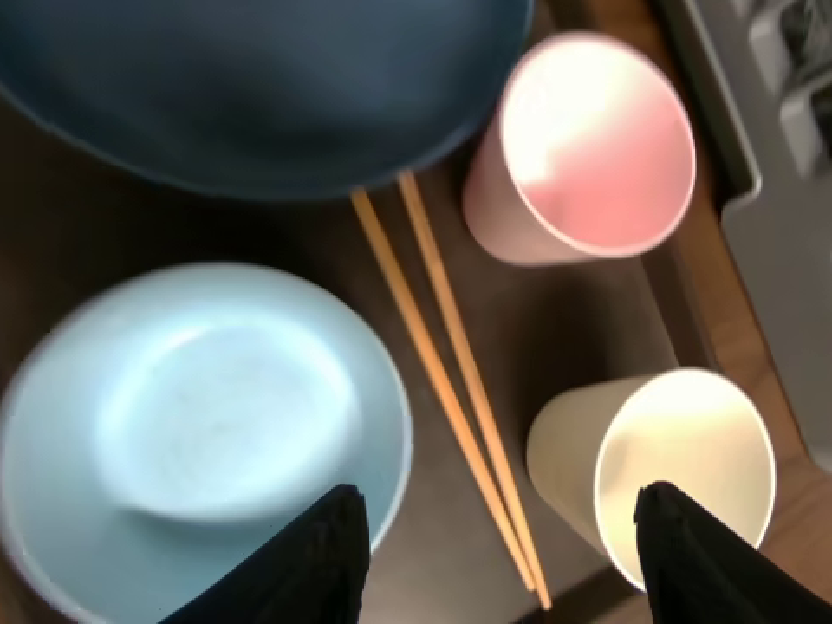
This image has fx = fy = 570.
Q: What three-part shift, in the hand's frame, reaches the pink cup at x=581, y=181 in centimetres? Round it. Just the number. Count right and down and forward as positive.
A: +4, -1, +18
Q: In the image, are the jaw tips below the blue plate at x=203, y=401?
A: yes
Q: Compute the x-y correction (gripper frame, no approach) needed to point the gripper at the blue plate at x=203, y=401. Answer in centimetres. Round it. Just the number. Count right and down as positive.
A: -11, +5
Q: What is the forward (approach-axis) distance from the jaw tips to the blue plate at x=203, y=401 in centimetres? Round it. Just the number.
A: 11
